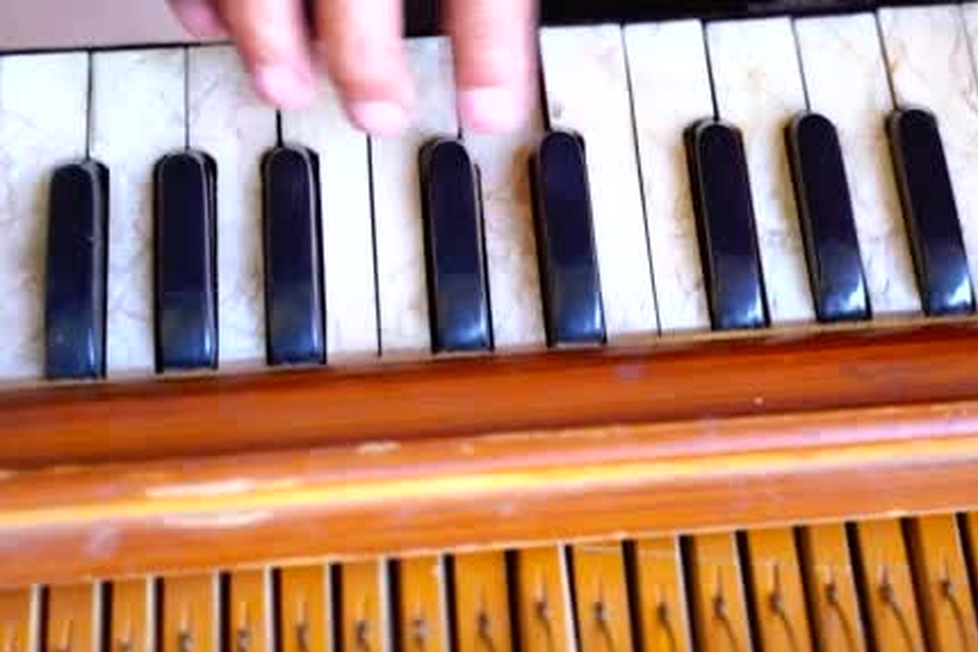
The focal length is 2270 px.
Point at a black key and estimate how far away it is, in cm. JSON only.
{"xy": [292, 258], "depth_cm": 49.5}
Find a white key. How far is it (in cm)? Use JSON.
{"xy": [131, 167], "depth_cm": 50.5}
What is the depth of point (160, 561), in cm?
46.5
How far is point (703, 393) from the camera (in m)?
0.485
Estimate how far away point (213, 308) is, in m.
0.493
